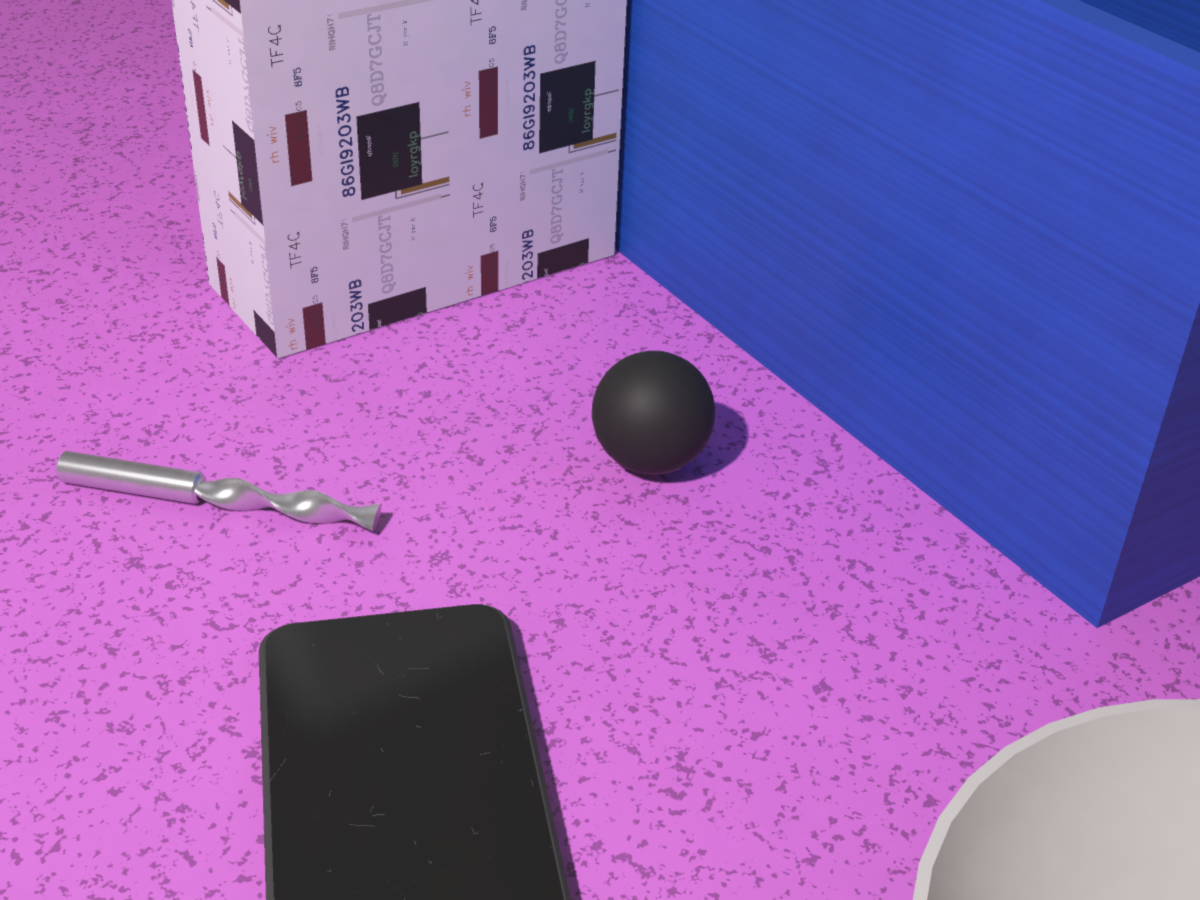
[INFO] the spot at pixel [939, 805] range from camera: 40.5 cm
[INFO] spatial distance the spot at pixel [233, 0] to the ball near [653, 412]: 18.7 cm
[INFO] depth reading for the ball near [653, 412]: 48.9 cm
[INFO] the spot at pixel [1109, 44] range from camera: 39.4 cm
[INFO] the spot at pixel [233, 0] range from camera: 48.7 cm
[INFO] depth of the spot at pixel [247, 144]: 51.7 cm
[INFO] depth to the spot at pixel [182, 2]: 52.6 cm
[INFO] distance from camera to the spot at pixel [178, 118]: 72.5 cm
